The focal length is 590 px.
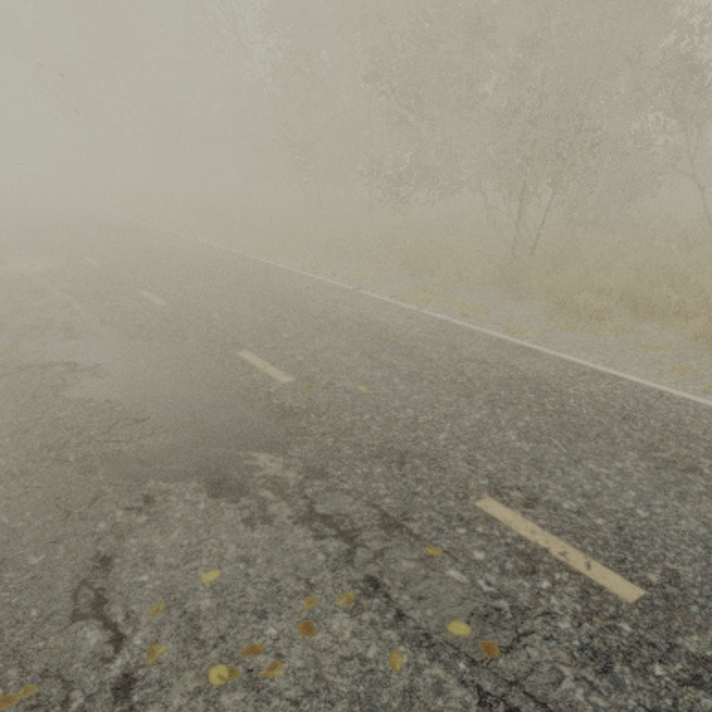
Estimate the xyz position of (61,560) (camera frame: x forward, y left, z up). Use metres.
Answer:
(4.53, 2.25, -1.60)

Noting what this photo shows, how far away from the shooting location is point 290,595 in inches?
153

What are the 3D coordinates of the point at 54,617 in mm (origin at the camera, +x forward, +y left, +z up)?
(3957, 2041, -1796)

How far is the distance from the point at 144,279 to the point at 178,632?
440 inches

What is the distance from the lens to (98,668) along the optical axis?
11.4ft

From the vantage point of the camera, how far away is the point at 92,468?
19.2ft

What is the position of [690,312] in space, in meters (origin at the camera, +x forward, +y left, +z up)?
(10.16, -5.95, 0.73)

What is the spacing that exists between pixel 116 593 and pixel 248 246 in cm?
1560

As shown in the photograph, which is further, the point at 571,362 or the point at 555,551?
the point at 571,362

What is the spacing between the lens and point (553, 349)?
890 centimetres

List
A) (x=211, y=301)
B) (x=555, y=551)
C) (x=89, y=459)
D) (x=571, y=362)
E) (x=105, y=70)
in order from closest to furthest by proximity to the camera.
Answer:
(x=555, y=551) → (x=89, y=459) → (x=571, y=362) → (x=211, y=301) → (x=105, y=70)

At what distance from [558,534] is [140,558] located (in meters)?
3.20

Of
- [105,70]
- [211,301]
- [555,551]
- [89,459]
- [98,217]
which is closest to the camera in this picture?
[555,551]

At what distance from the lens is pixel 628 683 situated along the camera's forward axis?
2.93 metres

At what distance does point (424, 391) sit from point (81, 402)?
4.15 metres

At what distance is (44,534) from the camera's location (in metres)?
4.89

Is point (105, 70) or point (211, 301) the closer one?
point (211, 301)

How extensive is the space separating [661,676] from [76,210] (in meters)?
30.7

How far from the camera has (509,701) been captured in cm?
290

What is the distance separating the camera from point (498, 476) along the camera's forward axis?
5.09 m

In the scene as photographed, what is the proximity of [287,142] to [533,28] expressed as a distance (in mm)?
10227

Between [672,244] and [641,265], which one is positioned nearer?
[641,265]

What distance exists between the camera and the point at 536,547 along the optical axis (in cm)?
410
